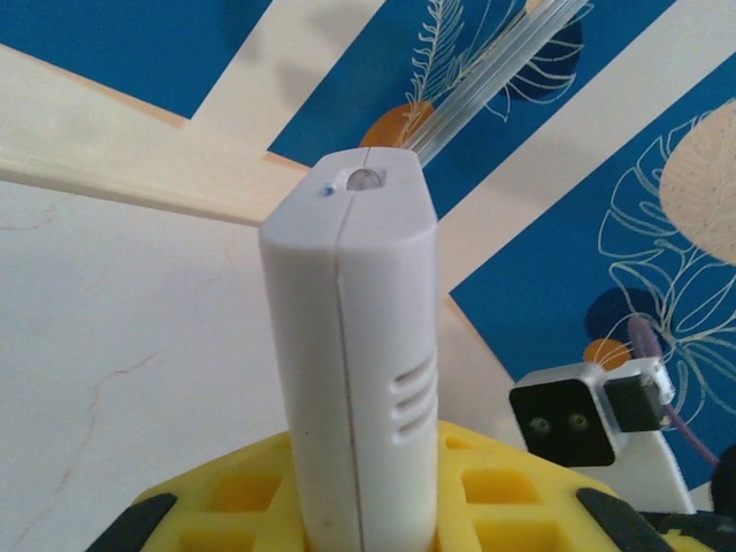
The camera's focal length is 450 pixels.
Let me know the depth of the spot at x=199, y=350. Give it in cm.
It's about 47.4 cm away.
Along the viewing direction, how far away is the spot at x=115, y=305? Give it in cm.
Roughly 43.7 cm.
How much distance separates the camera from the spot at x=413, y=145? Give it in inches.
Roughly 31.9 in from the viewpoint.
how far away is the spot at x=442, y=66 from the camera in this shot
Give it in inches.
Around 27.4 in.
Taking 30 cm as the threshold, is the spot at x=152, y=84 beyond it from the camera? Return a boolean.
true
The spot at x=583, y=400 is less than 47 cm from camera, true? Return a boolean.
true
